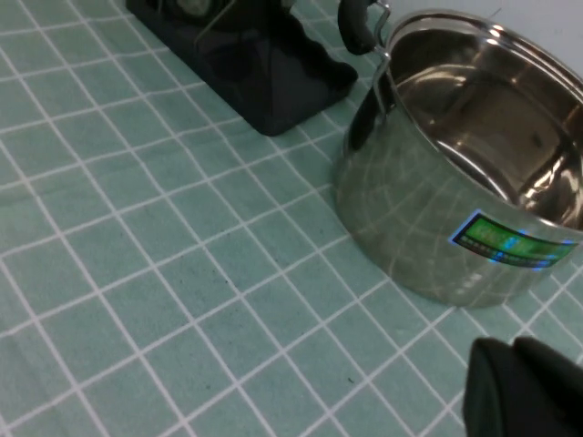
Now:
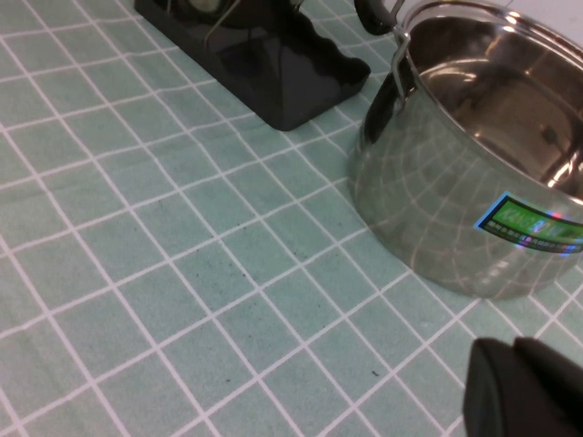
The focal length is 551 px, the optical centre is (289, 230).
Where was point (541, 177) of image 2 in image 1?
[522, 185]
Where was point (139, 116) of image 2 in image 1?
[128, 120]
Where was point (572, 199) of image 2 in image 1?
[540, 220]
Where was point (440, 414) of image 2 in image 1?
[411, 420]
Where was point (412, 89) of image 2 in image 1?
[392, 105]
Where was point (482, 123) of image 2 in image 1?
[466, 131]
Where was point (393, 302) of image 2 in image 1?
[370, 310]
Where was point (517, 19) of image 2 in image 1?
[501, 32]
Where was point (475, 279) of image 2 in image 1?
[450, 289]
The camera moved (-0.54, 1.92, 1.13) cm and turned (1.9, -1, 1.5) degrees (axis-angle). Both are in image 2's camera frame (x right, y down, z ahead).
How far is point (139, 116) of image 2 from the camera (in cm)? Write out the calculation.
Match in image 1: (128, 120)
Lens distortion: small
Corrected for the turn = (128, 120) rotated by (-1.9, 1, -1.5) degrees = (137, 143)
Shift in y = 143 - 116 = 27 px
Pixels from centre = 143 - 230 = -87 px
Depth = (focal length * move down - pixels from centre * move ahead) / shift = (551 * 1.92 - (-87) * 1.13) / 27 = (1057.92 - (-98.31)) / 27 = 1156.23 / 27 = 42.8 cm
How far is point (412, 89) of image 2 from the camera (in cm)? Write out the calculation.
Match in image 1: (392, 105)
Lens distortion: small
Corrected for the turn = (392, 105) rotated by (-1.9, 1, -1.5) degrees = (398, 121)
Shift in y = 121 - 89 = 32 px
Pixels from centre = 121 - 230 = -109 px
Depth = (focal length * move down - pixels from centre * move ahead) / shift = (551 * 1.92 - (-109) * 1.13) / 32 = (1057.92 - (-123.17)) / 32 = 1181.09 / 32 = 36.9 cm
